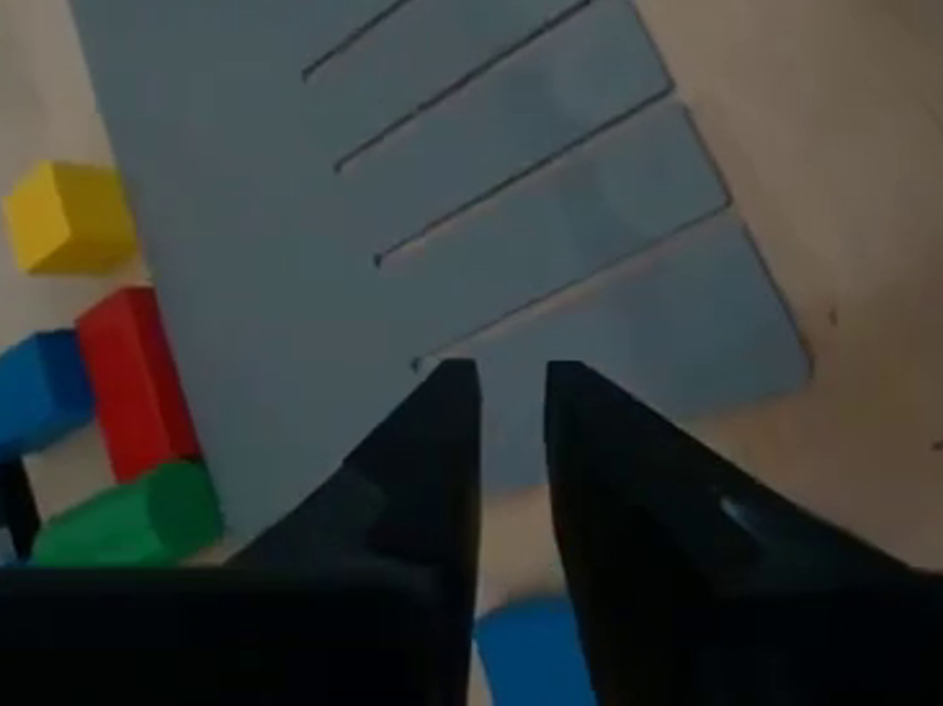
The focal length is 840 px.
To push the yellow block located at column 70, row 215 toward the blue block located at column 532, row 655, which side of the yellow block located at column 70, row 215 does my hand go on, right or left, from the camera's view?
left
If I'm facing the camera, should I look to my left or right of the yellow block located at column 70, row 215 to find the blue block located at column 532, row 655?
left
